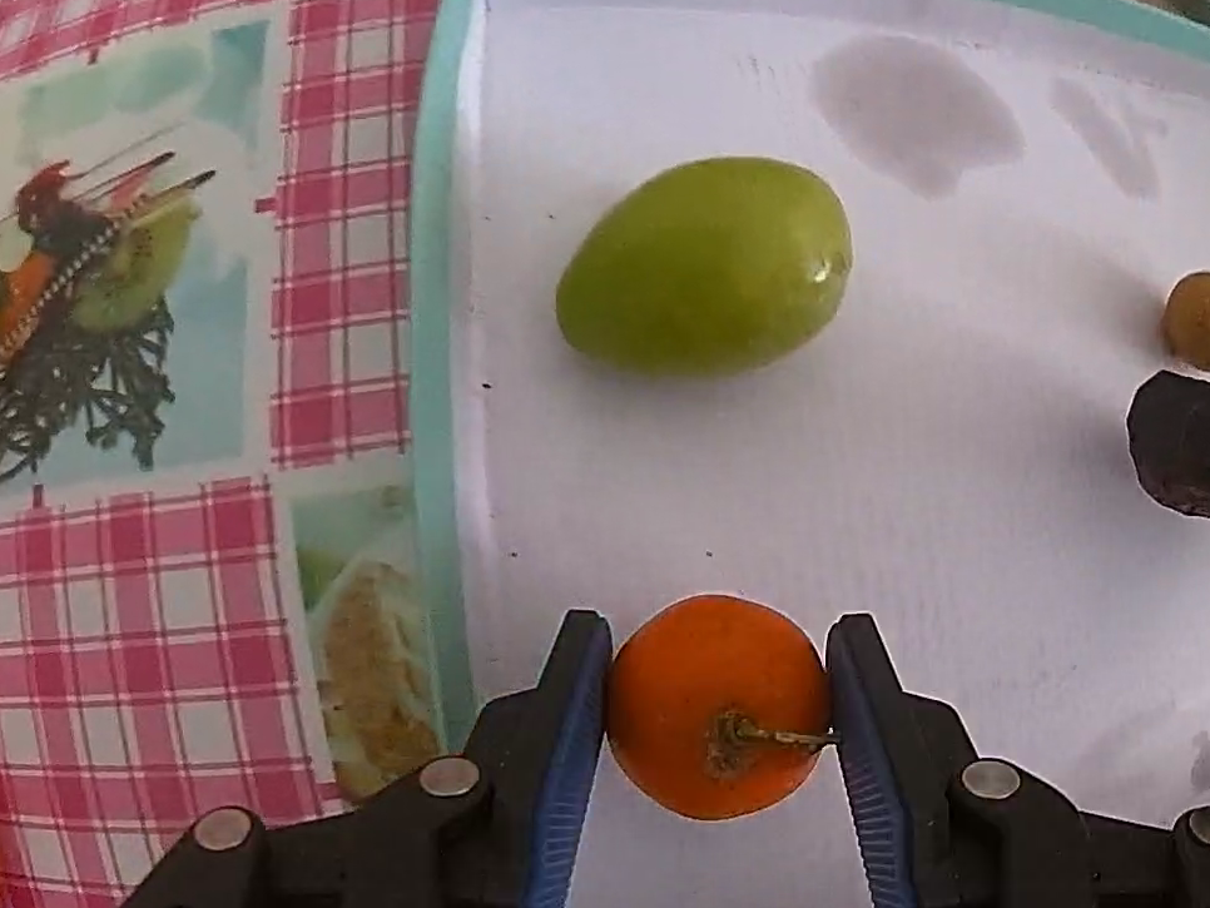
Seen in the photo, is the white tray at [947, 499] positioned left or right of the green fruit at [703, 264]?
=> right
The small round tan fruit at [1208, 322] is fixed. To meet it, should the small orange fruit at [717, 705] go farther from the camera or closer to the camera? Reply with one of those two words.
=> farther
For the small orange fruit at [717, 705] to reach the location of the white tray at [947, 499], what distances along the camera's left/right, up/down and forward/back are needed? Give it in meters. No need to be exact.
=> right: 0.05 meters, up: 0.02 meters and forward: 0.05 meters
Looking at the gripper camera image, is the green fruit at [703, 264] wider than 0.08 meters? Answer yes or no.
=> no
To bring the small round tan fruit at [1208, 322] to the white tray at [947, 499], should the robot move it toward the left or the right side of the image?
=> left
